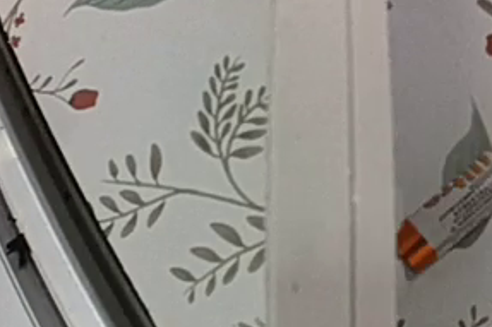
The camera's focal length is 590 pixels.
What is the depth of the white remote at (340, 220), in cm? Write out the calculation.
Physical span ~ 1.5 cm
Endpoints: (266, 220), (395, 220)
Span in the image = 395 - 266 = 129 px
Depth = focal length * physical span / span in the image = 590 * 1.5 / 129 = 6.9 cm
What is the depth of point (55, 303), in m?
0.134
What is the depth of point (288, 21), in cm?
7.1
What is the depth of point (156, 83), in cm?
13.7
